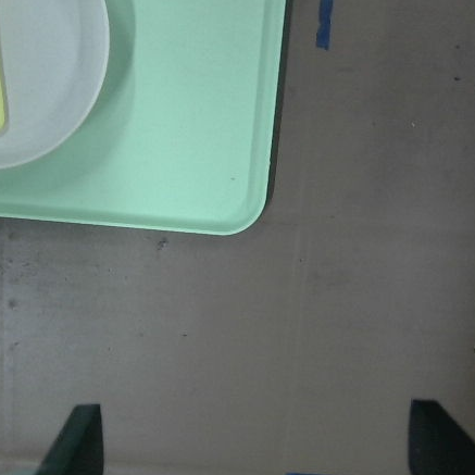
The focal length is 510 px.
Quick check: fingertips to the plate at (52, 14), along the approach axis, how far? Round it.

About 0.25 m.

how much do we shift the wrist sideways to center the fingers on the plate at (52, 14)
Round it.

Approximately 0.14 m to the left.

